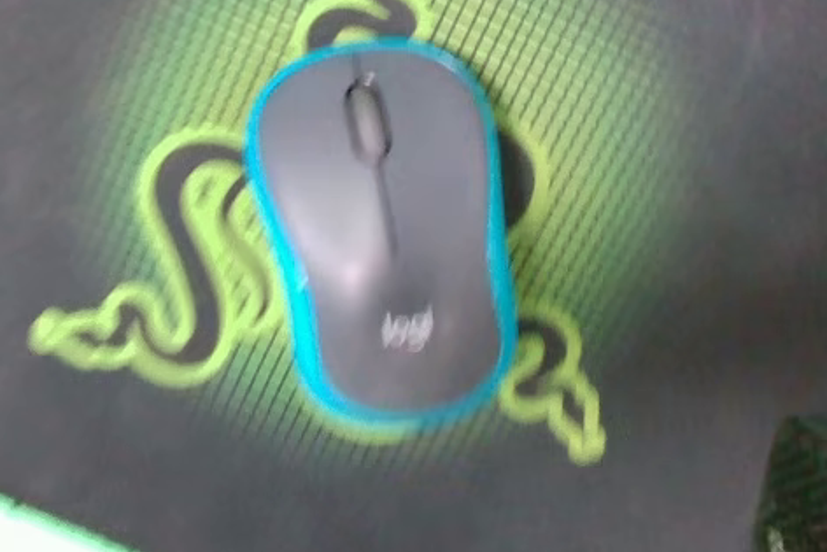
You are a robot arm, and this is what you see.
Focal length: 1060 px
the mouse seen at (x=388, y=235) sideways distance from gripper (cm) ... right: 2.3
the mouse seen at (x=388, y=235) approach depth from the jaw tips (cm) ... 11.8
